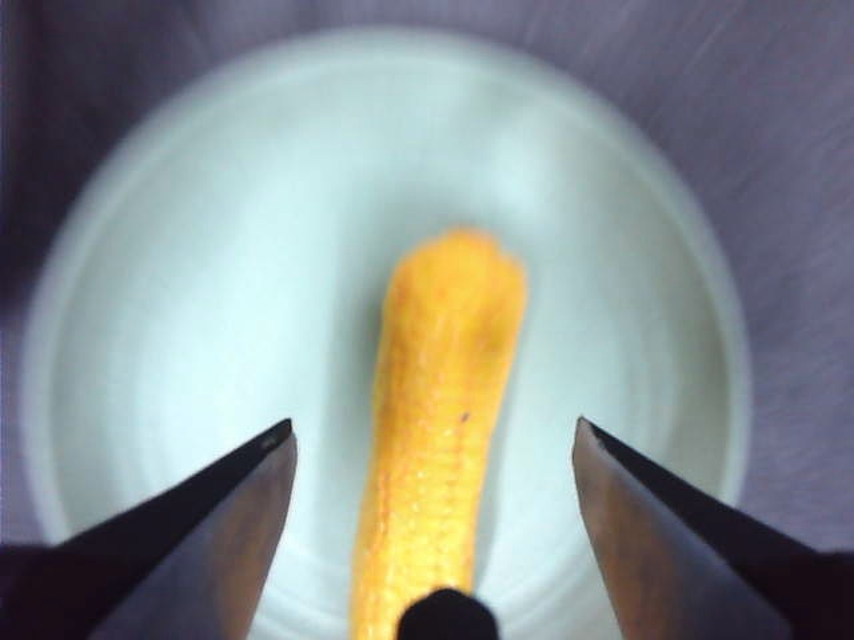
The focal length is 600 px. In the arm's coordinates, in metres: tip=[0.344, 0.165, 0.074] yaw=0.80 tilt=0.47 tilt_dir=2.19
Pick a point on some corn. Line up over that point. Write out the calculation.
Corn: at (442, 427)
Where the gripper would land: (427, 425)
Offset right in the image ≈ 0.004 m
Offset up in the image ≈ -0.001 m
Image right, in the arm's axes = (cos(yaw), sin(yaw)) = (cos(0.80), sin(0.80)) = (0.697, 0.717)
Image up, in the arm's axes = (-sin(yaw), cos(yaw)) = (-0.717, 0.697)
Move = offset right × image right + offset up × image up = 0.004 × (0.697, 0.717) + (-0.001) × (-0.717, 0.697) = (0.004, 0.002) m
New position = tip + move = (0.344, 0.165) + (0.004, 0.002) = (0.348, 0.167) m
Length of the move = √(0.004² + 0.002²) = 0.004 m
Already lined up (within 0.02 m)? 0.004 < 0.02, so yes
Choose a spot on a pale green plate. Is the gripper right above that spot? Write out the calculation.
Pale green plate: at (174, 266)
Where the gripper would land: (427, 425)
Offset right in the image ≈ -0.074 m
Offset up in the image ≈ 0.044 m
Image right, in the arm's axes = (cos(yaw), sin(yaw)) = (cos(0.80), sin(0.80)) = (0.697, 0.717)
Image up, in the arm's axes = (-sin(yaw), cos(yaw)) = (-0.717, 0.697)
Move = offset right × image right + offset up × image up = -0.074 × (0.697, 0.717) + 0.044 × (-0.717, 0.697) = (-0.083, -0.022) m
New position = tip + move = (0.344, 0.165) + (-0.083, -0.022) = (0.261, 0.143) m
Length of the move = √((-0.083)² + (-0.022)²) = 0.086 m
Lined up (within 0.02 m)? 0.086 ≥ 0.02, so no
